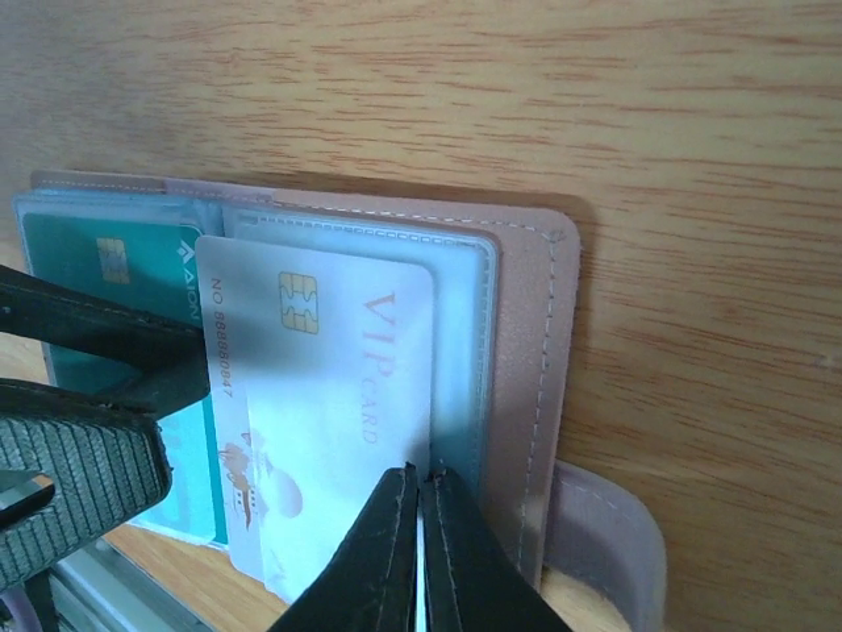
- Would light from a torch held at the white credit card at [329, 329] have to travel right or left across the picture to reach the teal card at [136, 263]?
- Left.
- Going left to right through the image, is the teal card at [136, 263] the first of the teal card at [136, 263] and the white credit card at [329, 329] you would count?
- Yes.
